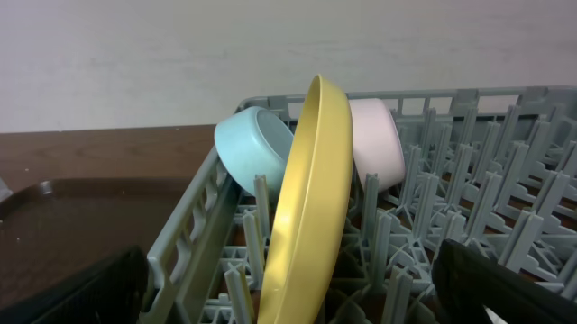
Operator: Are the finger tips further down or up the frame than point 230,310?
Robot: In the frame, the finger tips appear further up.
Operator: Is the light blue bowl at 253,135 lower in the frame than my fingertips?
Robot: No.
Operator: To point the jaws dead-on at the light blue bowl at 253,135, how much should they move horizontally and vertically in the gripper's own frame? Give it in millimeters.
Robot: Move the gripper 35 millimeters left and 34 millimeters down.
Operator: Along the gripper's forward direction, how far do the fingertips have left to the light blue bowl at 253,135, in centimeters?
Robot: The light blue bowl at 253,135 is 22.2 centimeters ahead.
